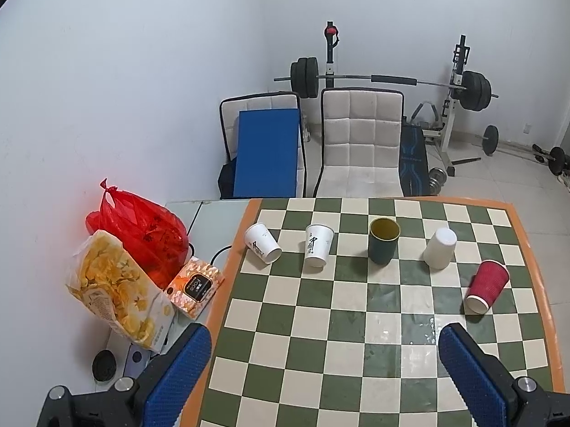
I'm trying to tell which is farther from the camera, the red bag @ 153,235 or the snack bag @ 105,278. the red bag
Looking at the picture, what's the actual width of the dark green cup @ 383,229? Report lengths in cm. 6.7 cm
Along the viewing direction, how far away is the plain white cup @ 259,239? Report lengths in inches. 26.6 in
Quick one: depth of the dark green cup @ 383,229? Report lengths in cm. 64.9 cm
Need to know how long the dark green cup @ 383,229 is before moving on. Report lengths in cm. 11.4 cm
